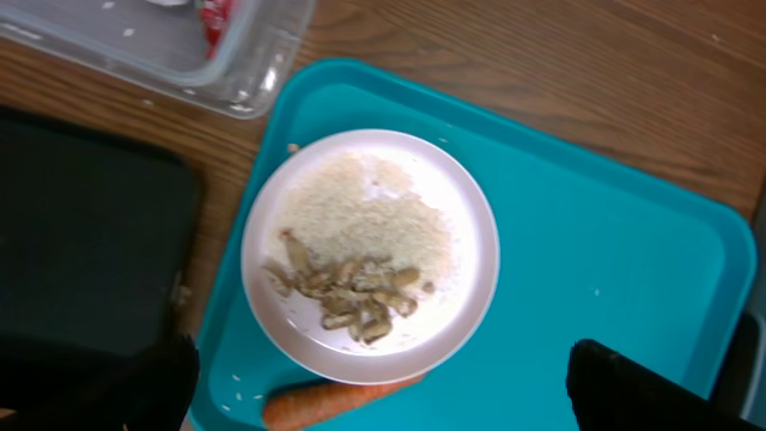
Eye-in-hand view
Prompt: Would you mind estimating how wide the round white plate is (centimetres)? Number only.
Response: 18.9

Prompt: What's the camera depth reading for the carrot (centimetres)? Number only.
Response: 28.5

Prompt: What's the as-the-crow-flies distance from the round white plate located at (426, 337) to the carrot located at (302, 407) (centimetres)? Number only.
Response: 10.6

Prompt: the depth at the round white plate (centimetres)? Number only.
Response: 30.6

